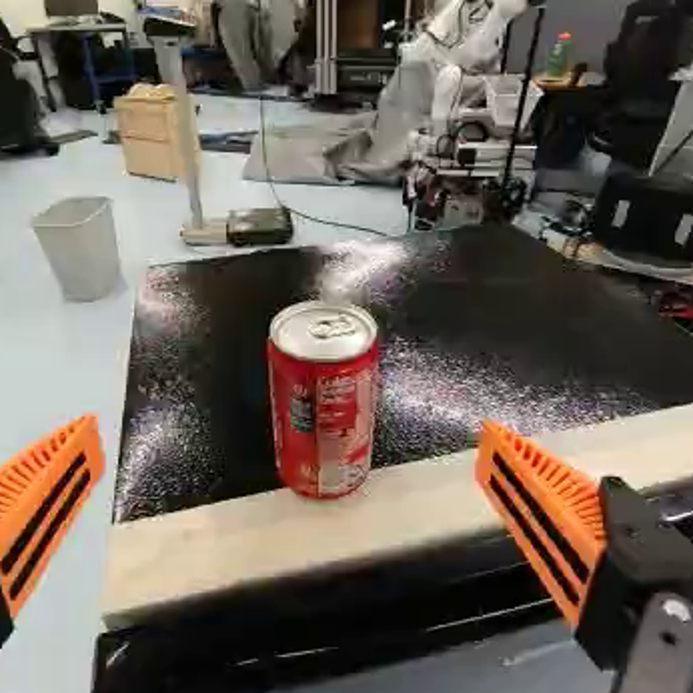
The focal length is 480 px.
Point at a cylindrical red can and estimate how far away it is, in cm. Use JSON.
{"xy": [321, 349], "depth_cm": 23.4}
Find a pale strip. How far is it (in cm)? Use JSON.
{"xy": [169, 559], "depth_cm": 26.2}
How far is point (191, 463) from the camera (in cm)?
31.7
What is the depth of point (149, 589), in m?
0.25
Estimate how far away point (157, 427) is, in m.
0.35
